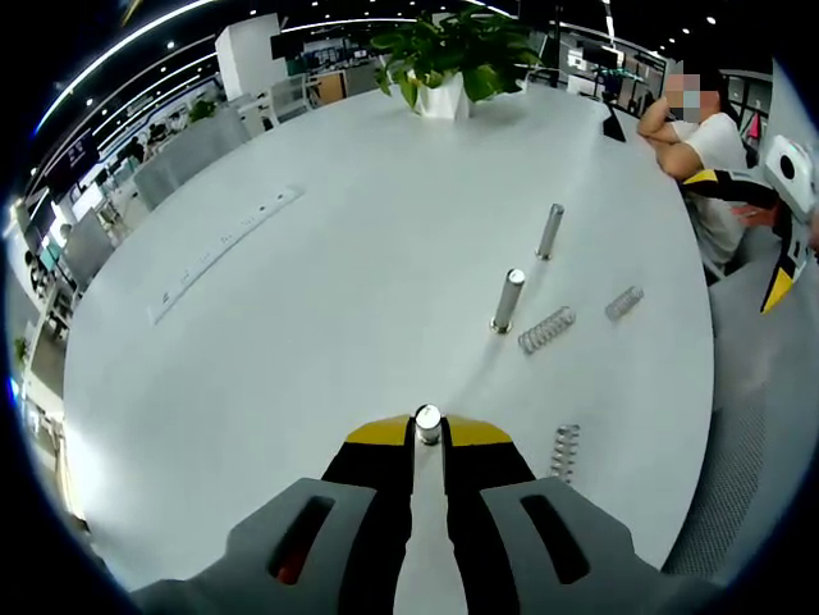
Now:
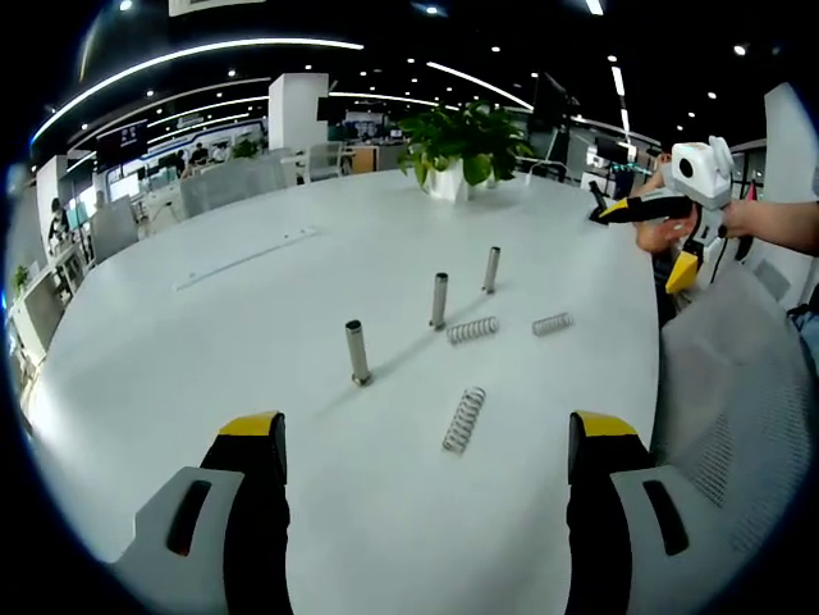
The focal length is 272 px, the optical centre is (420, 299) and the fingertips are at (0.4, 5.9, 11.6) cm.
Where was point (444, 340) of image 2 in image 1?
[514, 347]
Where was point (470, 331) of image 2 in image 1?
[544, 333]
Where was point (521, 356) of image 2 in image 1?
[604, 359]
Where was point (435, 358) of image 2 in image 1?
[513, 378]
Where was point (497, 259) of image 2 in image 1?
[557, 223]
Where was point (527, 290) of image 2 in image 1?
[585, 249]
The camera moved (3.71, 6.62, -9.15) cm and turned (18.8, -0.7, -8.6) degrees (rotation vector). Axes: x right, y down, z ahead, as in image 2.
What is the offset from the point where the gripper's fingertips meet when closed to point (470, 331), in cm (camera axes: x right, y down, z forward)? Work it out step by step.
Match in image 1: (544, 333)
Lens distortion: small
Corrected for the turn = (544, 333) rotated by (-18.8, 0.7, 8.6) degrees = (548, 453)
Parallax in y = 453 - 331 = 122 px
Pixels from centre = 453 - 299 = 154 px
Depth = (focal length · move down - pixels from centre · move ahead) / parallax = (272 · 6.62 - 154 · (-9.15)) / 122 = (1800.64 - (-1409.1)) / 122 = 3209.74 / 122 = 26.3 cm
Right of the camera = (x - centre x) · depth / focal length = (470 - 420) · 26.3 / 272 = 4.8 cm
Down from the camera = (y - centre y) · depth / focal length = (331 - 299) · 26.3 / 272 = 3.1 cm
Offset = (right, down, depth) - fingertips = (4.8, 3.1, 26.3) - (0.4, 5.9, 11.6) = (4.4, -2.8, 14.7) cm
Between the fingers? no
